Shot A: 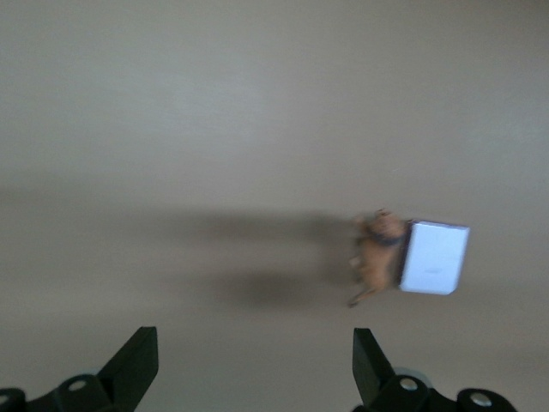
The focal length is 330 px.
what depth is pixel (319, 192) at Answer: 383 mm.
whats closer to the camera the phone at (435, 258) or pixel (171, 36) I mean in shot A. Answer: Pixel (171, 36).
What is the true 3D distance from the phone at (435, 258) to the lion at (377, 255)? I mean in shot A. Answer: 97 mm.
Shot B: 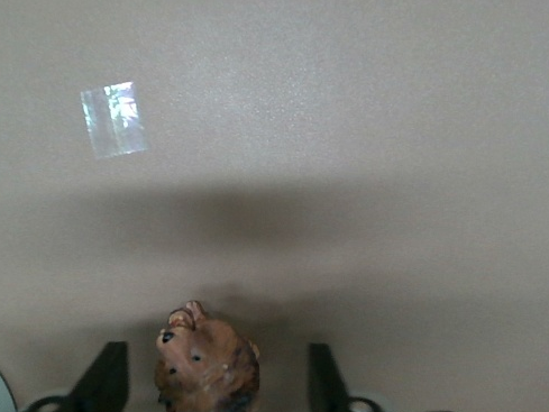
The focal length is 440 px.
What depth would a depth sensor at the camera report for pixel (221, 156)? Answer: 186 mm.
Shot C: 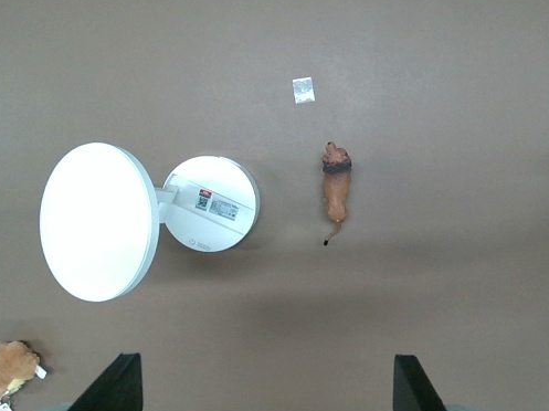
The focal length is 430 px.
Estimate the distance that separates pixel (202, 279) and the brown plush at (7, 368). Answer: 281 mm.
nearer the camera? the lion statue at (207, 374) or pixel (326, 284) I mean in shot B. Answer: The lion statue at (207, 374).
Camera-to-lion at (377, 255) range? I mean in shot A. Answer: 365 mm.
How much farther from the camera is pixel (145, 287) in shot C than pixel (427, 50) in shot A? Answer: 203 mm.
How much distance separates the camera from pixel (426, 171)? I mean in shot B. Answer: 193 mm.
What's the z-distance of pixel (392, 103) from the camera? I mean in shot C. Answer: 520 mm.
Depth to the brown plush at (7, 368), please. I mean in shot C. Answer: 578 mm.
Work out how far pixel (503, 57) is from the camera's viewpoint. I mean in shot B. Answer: 189 mm.
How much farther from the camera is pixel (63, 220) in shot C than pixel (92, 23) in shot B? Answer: 157 mm.
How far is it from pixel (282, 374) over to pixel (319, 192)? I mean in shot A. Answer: 231 mm.
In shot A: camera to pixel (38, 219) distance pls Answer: 347 mm.
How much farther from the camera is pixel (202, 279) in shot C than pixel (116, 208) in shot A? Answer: 212 mm.
